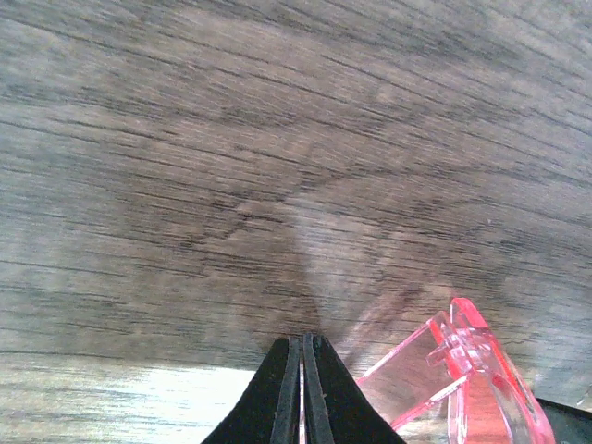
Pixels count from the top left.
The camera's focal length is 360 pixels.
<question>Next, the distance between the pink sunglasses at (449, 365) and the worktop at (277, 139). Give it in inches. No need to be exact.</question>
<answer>3in or so.</answer>
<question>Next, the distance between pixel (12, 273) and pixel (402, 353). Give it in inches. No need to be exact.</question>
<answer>4in or so.</answer>
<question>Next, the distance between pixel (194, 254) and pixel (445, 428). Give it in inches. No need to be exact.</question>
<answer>4in or so.</answer>
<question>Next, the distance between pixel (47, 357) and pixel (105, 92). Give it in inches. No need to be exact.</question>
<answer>2in or so.</answer>
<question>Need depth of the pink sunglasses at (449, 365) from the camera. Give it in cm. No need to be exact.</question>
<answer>10cm or so.</answer>
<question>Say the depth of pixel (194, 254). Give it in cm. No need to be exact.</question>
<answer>I'd say 8cm.</answer>
